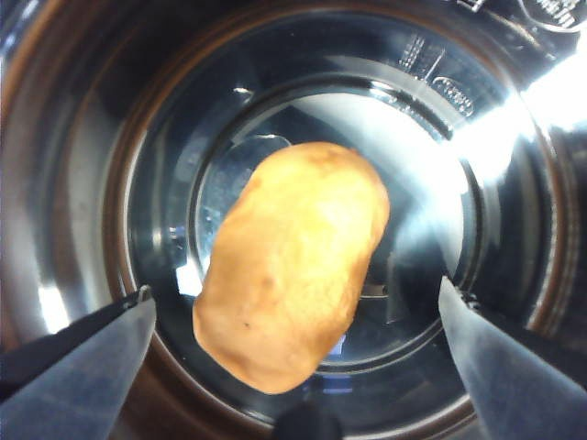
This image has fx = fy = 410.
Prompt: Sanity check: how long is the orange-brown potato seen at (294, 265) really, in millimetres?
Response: 84

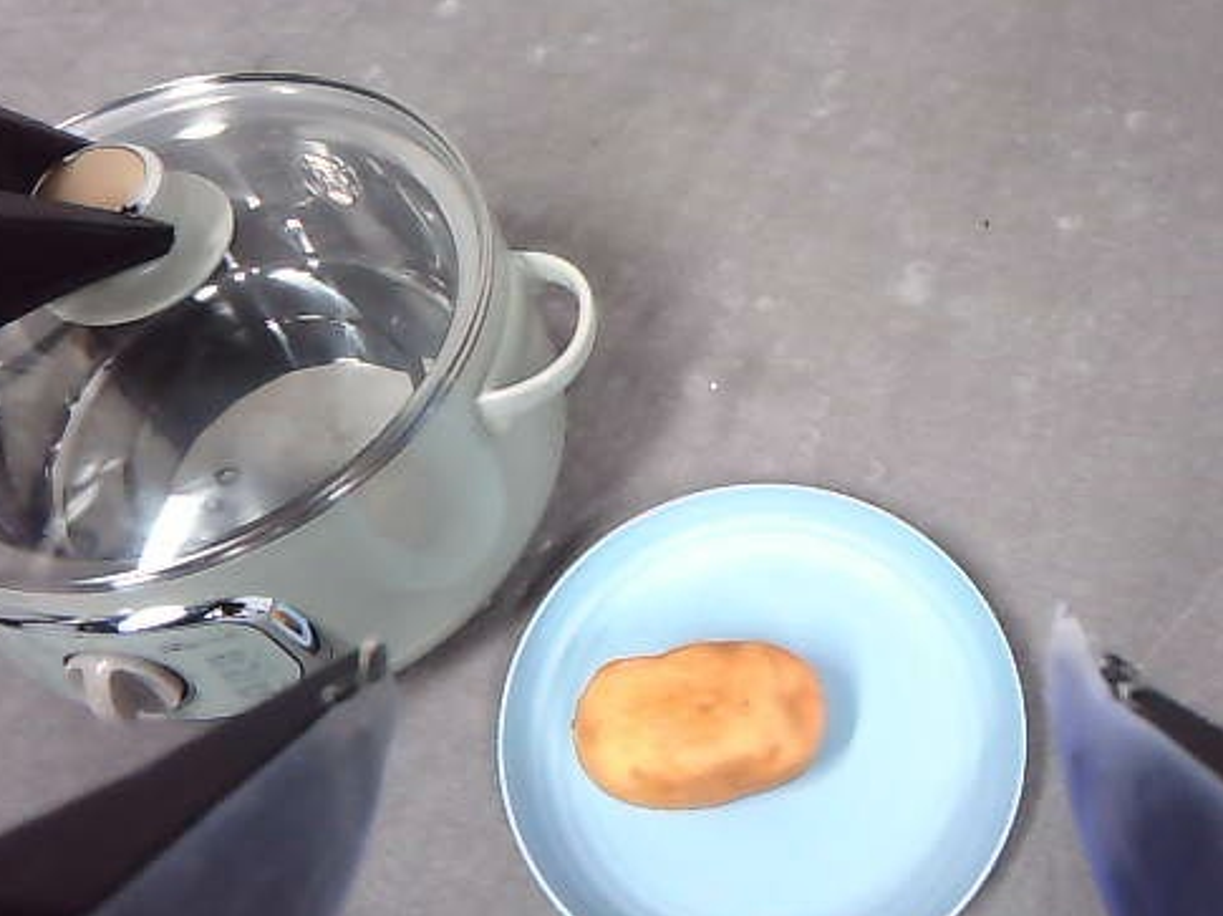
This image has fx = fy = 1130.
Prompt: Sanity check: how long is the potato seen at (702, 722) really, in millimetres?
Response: 92

